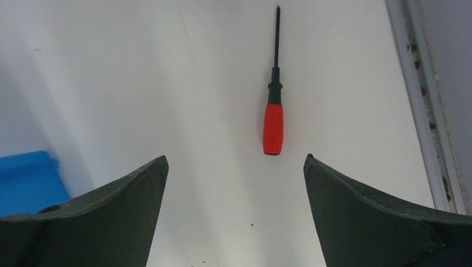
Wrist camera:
Whether the screwdriver is to the gripper's right. Yes
Given the gripper's current pointing direction, how far ahead of the fingertips is the screwdriver? Close to 8.4 centimetres.
